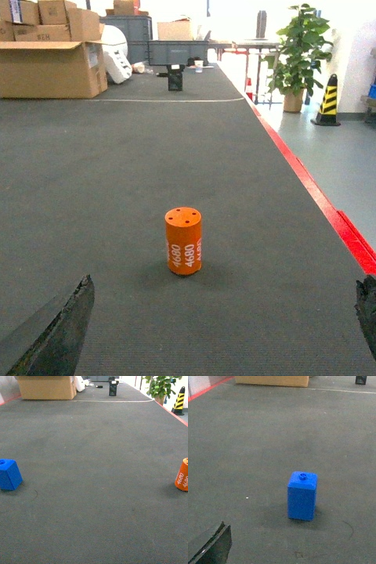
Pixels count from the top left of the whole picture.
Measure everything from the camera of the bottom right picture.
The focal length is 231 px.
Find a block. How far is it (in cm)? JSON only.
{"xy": [303, 496], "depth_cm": 37.6}
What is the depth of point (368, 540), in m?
0.369
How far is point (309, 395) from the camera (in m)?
1.272
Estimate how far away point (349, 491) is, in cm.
48.4
